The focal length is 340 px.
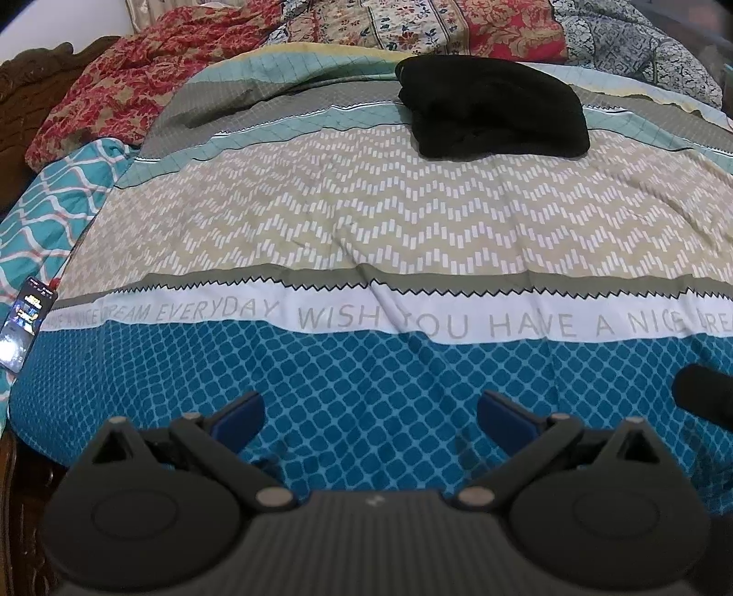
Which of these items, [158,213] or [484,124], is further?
[158,213]

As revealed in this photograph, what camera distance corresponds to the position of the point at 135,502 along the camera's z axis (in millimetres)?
48

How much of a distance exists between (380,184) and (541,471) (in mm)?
297

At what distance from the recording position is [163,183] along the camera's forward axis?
1.440 feet

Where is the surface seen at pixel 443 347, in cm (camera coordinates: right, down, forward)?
(4.4, 2.1, 21.4)

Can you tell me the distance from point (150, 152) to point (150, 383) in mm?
560

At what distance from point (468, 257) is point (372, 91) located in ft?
1.256

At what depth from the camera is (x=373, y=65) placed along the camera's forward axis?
1.558 feet

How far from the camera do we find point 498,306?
0.724ft

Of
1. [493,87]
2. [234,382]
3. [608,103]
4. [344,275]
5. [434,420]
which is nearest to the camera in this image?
[434,420]

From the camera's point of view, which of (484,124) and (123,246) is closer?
(484,124)

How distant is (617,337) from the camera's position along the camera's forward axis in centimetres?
18.5

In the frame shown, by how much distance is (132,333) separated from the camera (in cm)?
25.8

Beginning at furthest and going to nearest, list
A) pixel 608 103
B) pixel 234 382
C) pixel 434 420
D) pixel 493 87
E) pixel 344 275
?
pixel 608 103
pixel 493 87
pixel 344 275
pixel 234 382
pixel 434 420

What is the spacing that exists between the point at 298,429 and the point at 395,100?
46.5 centimetres

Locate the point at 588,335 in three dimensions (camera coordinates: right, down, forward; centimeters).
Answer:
(14.0, 1.4, 19.3)

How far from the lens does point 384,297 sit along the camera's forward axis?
237 mm

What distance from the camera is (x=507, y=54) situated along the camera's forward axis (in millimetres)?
465

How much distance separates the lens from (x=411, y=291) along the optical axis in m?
0.240

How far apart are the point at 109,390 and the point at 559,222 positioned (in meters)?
0.411

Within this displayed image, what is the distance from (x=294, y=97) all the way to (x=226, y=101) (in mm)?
151

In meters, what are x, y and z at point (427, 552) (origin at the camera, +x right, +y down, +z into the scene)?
(0.009, 0.039, 0.046)
